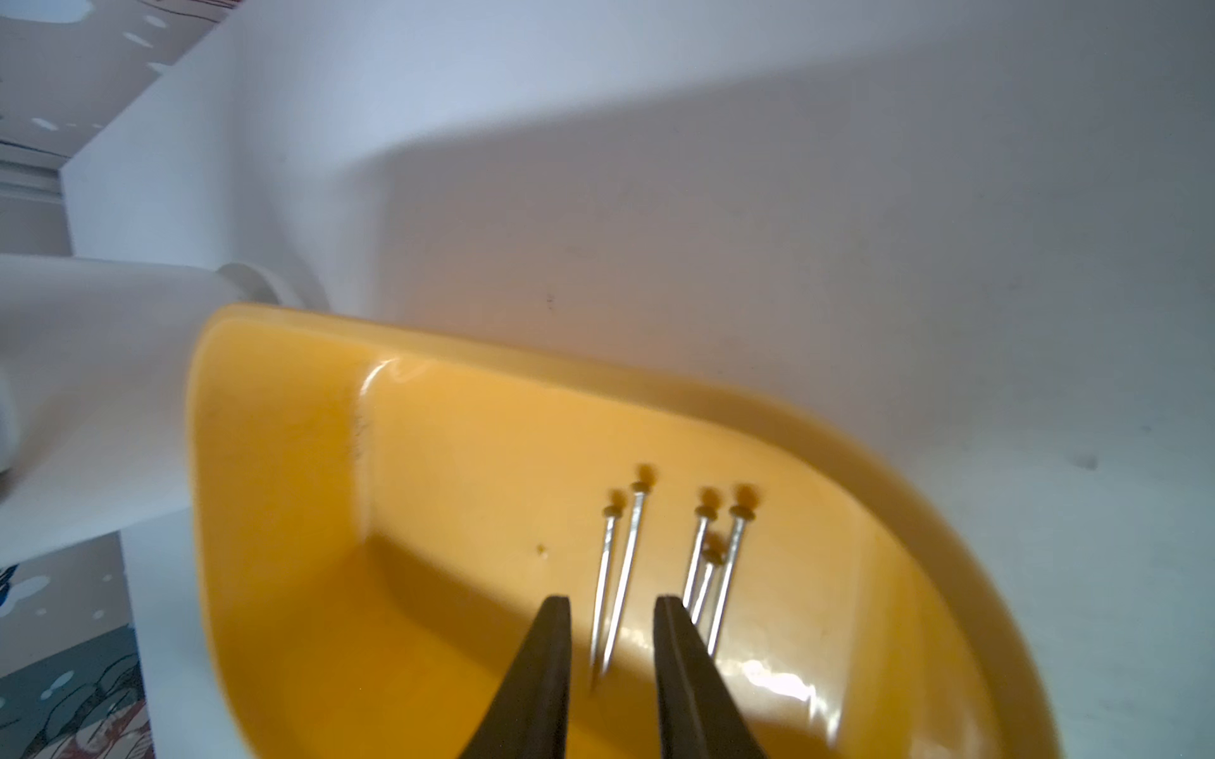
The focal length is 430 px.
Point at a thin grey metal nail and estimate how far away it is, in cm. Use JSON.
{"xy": [638, 486], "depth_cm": 14.3}
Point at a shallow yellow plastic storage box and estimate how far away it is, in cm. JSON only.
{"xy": [411, 467], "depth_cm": 19.3}
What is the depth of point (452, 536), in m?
0.186
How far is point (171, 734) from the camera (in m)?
0.411
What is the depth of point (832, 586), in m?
0.119
